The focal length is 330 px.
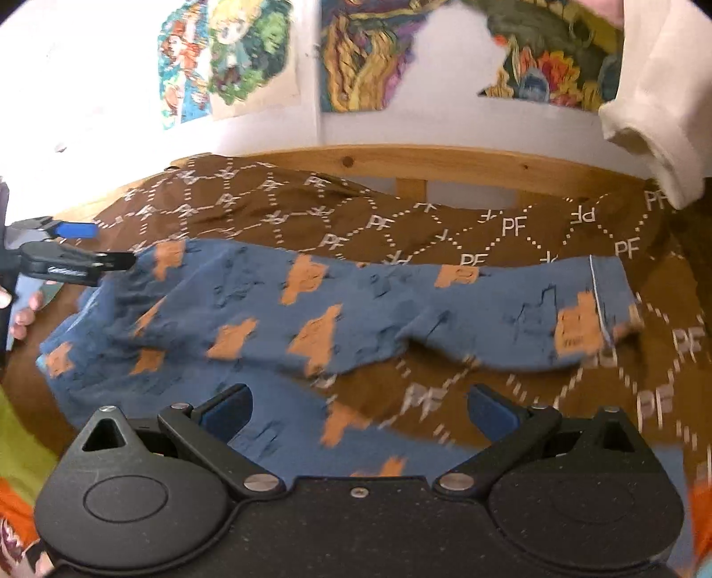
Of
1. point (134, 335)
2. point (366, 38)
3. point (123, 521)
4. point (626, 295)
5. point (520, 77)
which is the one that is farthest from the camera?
point (366, 38)

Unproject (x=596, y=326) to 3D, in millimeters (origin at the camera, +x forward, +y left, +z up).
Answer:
(217, -191, -17)

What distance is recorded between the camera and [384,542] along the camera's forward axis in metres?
0.041

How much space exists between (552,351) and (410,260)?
242mm

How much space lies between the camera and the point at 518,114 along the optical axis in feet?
1.365

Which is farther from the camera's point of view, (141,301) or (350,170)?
(350,170)

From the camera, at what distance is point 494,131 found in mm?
448

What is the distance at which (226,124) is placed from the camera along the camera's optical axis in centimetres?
64.6

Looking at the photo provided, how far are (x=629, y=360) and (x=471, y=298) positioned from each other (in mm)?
163

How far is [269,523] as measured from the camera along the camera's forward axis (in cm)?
4.4

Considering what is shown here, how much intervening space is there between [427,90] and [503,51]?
14.9cm

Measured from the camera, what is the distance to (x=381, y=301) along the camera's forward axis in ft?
1.081

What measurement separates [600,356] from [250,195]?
0.503 m

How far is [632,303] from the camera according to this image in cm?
19.8

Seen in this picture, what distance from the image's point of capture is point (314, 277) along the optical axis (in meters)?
0.395

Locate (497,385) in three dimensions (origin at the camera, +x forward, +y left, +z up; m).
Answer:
(0.241, -0.108, -0.063)

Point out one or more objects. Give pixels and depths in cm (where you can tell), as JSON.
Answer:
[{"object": "white cloth", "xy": [645, 111]}, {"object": "wooden bed rail", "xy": [445, 164], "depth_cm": 45.3}]

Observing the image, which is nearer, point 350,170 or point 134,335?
point 134,335
